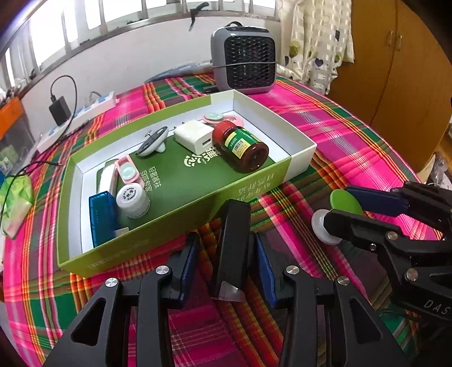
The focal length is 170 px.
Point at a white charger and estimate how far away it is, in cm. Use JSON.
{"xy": [193, 135], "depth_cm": 17.1}
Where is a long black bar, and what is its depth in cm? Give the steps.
Pixel: (233, 243)
Edges: (216, 248), (248, 253)
Span in pixels = √((248 - 216)² + (253 - 248)²) = 32 px
Real span ≈ 1.9 cm
Distance from the camera = focal length × real span / span in pixels = 170 × 1.9 / 32 = 10.1 cm
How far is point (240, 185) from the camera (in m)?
0.119
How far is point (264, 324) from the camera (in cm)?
9.0
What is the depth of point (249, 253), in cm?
10.6
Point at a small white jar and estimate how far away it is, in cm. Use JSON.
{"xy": [133, 199], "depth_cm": 12.7}
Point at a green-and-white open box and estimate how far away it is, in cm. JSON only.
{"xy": [175, 214], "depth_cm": 10.4}
